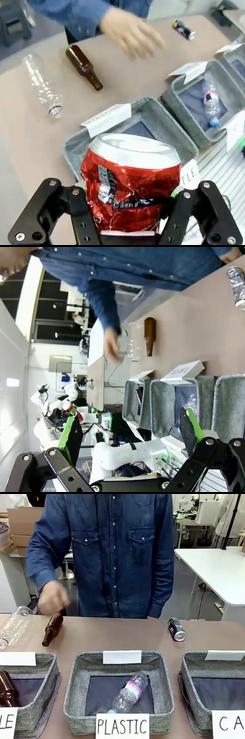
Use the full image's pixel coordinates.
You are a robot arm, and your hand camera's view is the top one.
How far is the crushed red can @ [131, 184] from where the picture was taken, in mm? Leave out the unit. 96
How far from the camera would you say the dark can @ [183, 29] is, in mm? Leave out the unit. 778
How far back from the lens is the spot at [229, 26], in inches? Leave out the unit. 110.0
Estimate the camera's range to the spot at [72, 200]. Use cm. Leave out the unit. 9.7
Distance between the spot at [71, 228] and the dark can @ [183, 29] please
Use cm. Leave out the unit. 91.4
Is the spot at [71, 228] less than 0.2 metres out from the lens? No
